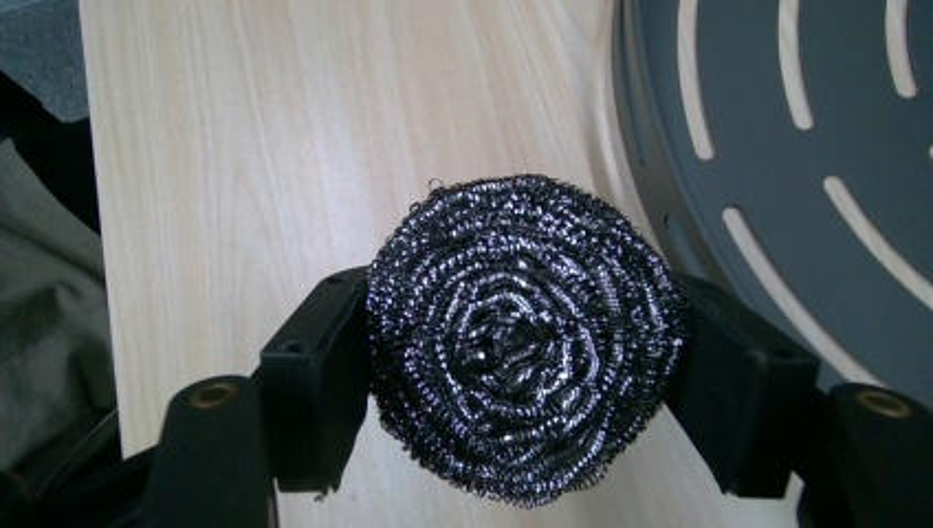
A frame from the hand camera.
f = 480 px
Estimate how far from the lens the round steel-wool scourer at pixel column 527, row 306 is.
Approx. 2.6 inches.
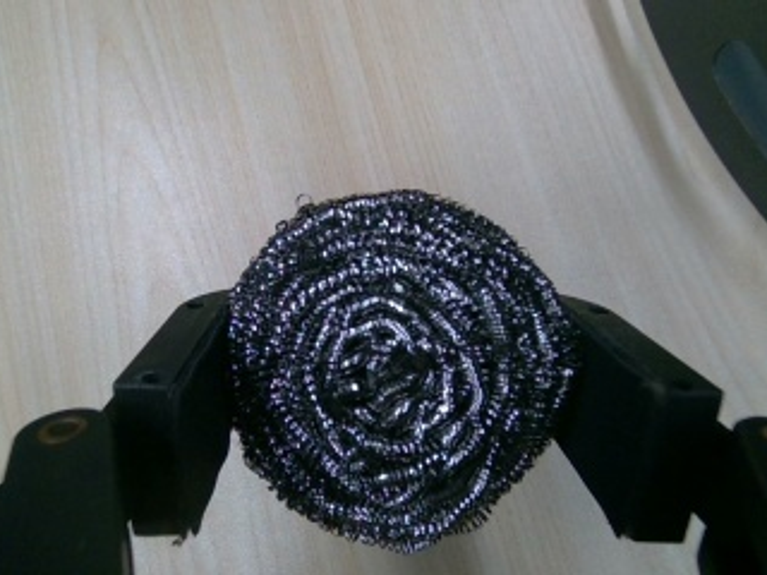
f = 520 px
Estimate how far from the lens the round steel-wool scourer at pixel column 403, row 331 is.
Approx. 2.6 inches.
